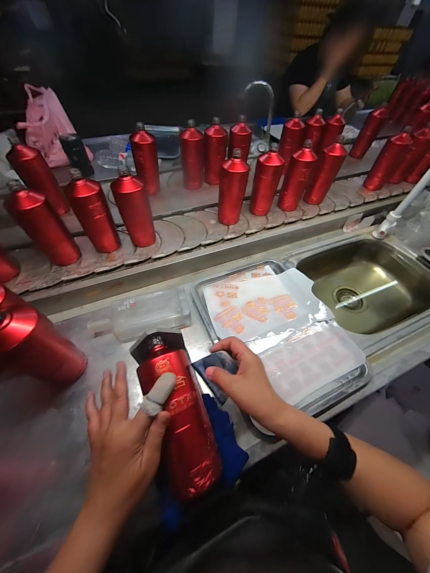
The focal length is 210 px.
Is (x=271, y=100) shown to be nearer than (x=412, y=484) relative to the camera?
No

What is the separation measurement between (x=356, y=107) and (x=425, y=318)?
1.444m

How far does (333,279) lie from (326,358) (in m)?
0.372

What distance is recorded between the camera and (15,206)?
476mm

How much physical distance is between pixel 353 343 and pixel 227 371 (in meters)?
0.327

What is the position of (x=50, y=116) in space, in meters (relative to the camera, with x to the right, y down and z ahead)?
(-0.670, -0.694, 0.864)

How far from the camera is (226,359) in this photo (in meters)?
0.331

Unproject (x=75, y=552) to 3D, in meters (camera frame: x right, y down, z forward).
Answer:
(-0.145, 0.276, 0.220)

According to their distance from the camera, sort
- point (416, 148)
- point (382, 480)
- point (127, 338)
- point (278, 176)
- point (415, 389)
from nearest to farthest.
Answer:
point (382, 480)
point (127, 338)
point (278, 176)
point (416, 148)
point (415, 389)

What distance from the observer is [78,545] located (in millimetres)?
223

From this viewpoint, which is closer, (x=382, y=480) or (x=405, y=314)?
(x=382, y=480)

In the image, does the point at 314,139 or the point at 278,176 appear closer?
the point at 278,176

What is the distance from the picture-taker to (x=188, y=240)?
66.7 cm

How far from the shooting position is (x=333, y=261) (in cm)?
85.1

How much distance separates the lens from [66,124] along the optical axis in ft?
3.014

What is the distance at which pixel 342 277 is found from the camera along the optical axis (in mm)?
737

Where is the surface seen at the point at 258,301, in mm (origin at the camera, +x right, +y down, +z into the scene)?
(115, 39, 557)

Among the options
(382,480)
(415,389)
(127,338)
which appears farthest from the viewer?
(415,389)

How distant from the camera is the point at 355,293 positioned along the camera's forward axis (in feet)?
2.298

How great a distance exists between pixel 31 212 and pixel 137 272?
0.883 ft

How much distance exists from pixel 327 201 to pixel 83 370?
0.951m

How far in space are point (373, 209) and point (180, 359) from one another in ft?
2.924

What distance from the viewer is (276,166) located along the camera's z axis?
0.635 m
